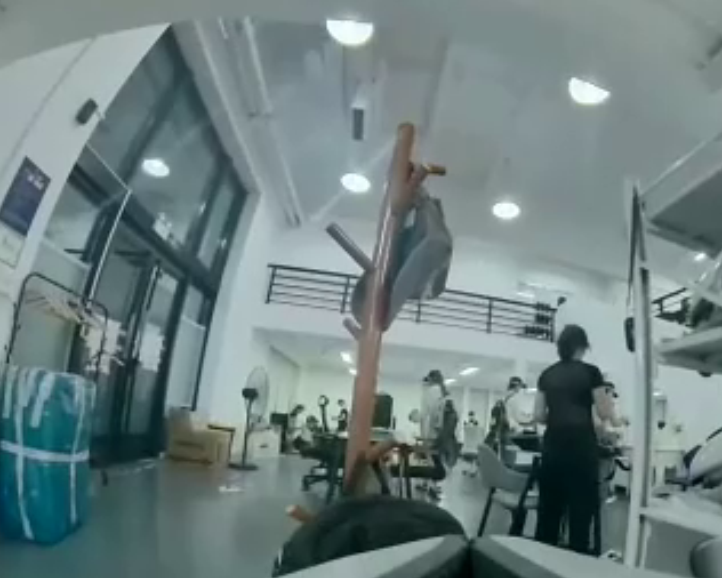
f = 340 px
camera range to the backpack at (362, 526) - 34 centimeters
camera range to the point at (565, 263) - 645 centimeters
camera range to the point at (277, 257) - 701 centimeters
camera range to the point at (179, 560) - 153 centimeters
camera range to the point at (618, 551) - 141 centimeters
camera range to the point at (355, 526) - 34 centimeters
